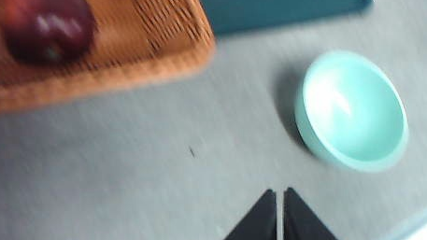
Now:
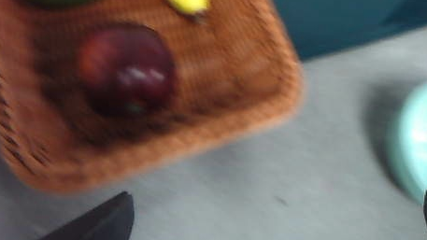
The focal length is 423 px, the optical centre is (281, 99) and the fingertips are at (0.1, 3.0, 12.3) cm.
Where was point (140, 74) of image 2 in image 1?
[59, 21]
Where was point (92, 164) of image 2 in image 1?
[6, 92]
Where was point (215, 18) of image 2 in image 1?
out of view
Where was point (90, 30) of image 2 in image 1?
out of view
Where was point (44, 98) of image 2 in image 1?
out of view
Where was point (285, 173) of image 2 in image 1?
[197, 129]
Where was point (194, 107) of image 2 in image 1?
[111, 61]
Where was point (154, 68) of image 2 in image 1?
[74, 19]
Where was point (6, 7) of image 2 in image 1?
out of view
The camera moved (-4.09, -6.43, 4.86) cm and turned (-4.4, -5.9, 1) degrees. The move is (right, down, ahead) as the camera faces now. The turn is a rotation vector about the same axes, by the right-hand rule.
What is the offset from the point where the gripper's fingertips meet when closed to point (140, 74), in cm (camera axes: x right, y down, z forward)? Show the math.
Same point in image 1: (59, 21)
Lens distortion: small
Without the rotation = (59, 21) rotated by (4.4, 5.9, -1) degrees = (107, -5)
Shift in y = -5 - 74 = -79 px
Pixels from centre = -5 - 99 = -104 px
Depth = (focal length × move down - pixels from centre × move ahead) / shift = (423 × (-6.43) - (-104) × 4.86) / (-79) = (-2719.89 - (-505.44)) / (-79) = -2214.45 / (-79) = 28.0 cm
Right of the camera = (x - centre x) × depth / focal length = (140 - 281) × 28.0 / 423 = -9.3 cm
Down from the camera = (y - centre y) × depth / focal length = (74 - 99) × 28.0 / 423 = -1.7 cm
From the fingertips = (right, down, depth) - fingertips = (-9.3, -1.7, 28.0) - (0.1, 3.0, 12.3) = (-9.4, -4.7, 15.7) cm
Between the fingers? no
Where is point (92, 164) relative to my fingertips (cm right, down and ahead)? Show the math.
Same point in image 1: (6, 92)
Lens distortion: small
Without the rotation = (6, 92) rotated by (4.4, 5.9, -1) degrees = (63, 65)
Shift in y = 65 - 164 = -99 px
Pixels from centre = 65 - 99 = -34 px
Depth = (focal length × move down - pixels from centre × move ahead) / shift = (423 × (-6.43) - (-34) × 4.86) / (-99) = (-2719.89 - (-165.24)) / (-99) = -2554.65 / (-99) = 25.8 cm
Right of the camera ≈ -11.4 cm
Down from the camera ≈ 4.0 cm
From the fingertips = (right, down, depth) - fingertips = (-11.4, 4.0, 25.8) - (0.1, 3.0, 12.3) = (-11.5, 1.0, 13.5) cm
Between the fingers? no
